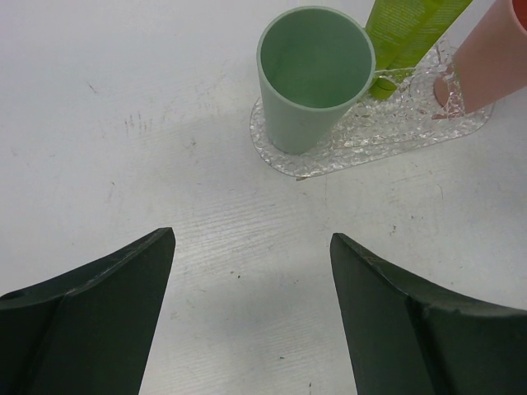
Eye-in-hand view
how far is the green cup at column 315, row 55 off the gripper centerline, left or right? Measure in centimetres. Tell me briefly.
Around 5.0 cm to the right.
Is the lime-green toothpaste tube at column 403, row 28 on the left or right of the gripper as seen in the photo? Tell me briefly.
Right!
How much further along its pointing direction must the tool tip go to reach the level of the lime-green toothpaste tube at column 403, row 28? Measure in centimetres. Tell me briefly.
Around 18.4 cm forward.
